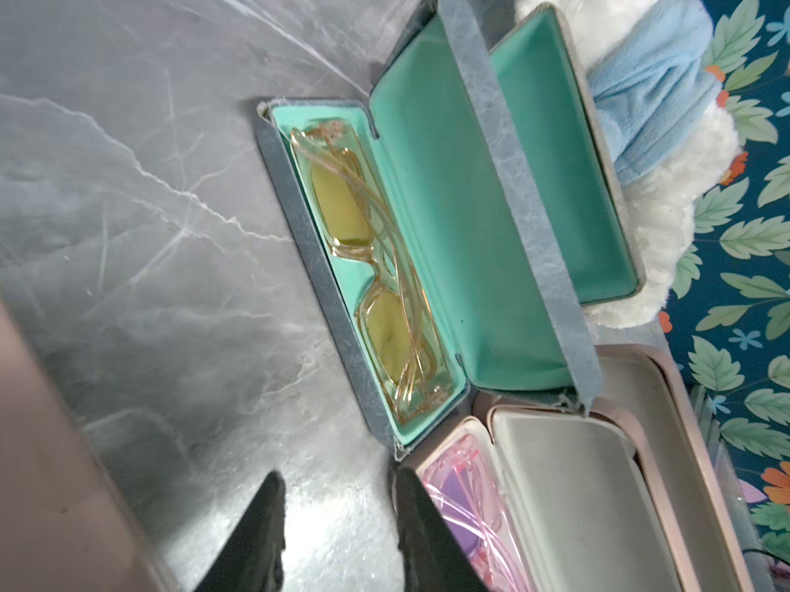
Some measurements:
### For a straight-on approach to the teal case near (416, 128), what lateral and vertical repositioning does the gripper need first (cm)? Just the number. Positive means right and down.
(3, -8)

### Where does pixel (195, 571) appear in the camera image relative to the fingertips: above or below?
below

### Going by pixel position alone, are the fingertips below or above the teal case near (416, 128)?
below

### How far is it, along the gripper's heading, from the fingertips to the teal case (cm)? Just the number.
12

